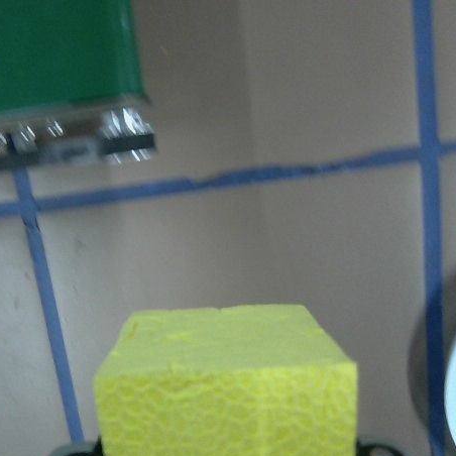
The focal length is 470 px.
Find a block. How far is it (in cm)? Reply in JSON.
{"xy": [225, 392], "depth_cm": 10.7}
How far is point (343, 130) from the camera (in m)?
0.268
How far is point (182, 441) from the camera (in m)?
0.110
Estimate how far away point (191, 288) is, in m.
0.301
